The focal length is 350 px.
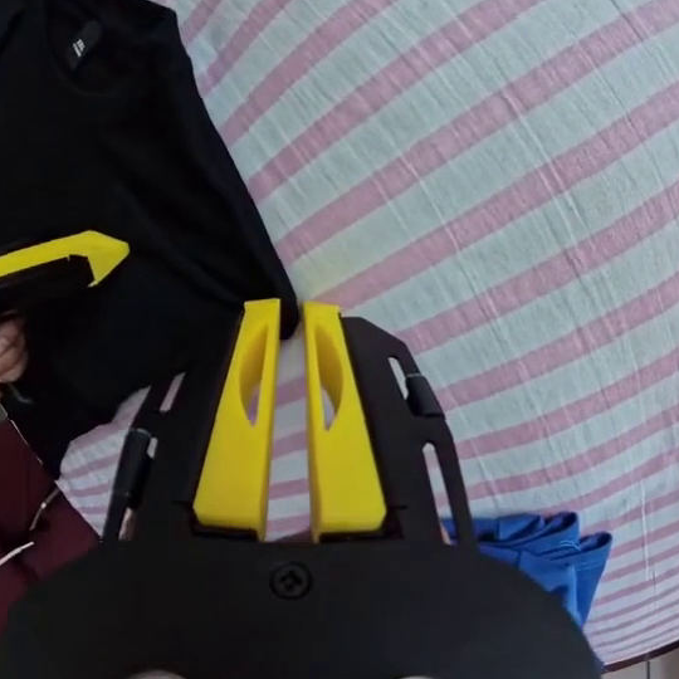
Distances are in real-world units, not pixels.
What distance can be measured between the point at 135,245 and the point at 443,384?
25.3 centimetres

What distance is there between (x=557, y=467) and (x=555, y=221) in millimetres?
164

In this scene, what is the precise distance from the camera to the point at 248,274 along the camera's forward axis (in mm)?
220

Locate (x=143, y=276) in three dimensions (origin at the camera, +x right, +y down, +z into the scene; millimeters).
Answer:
(-158, -50, 254)

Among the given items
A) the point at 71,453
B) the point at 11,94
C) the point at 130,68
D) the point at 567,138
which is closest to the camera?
the point at 567,138

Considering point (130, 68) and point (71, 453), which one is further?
point (71, 453)

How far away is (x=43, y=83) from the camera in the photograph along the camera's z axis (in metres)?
0.20

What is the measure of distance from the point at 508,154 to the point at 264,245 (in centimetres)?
15.0

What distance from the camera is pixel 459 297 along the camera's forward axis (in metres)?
0.20

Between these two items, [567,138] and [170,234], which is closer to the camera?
[567,138]

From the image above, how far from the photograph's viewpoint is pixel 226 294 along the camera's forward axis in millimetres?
232

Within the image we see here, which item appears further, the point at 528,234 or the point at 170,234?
the point at 170,234

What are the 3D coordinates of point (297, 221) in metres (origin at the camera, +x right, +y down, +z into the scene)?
(-0.025, -0.072, 0.207)

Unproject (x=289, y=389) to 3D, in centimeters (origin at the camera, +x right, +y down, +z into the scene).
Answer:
(-3.7, 3.8, 26.5)

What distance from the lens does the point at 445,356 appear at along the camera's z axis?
21.3 cm

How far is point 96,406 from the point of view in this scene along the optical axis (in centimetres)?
36.1

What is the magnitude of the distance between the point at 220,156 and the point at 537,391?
0.806 ft

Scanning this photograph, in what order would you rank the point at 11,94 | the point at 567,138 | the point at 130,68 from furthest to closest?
1. the point at 11,94
2. the point at 130,68
3. the point at 567,138

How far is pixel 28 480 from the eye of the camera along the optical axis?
636mm

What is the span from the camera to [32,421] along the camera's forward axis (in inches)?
19.35

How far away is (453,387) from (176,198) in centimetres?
22.6

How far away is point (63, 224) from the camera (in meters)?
0.27

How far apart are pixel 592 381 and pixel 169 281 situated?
301mm
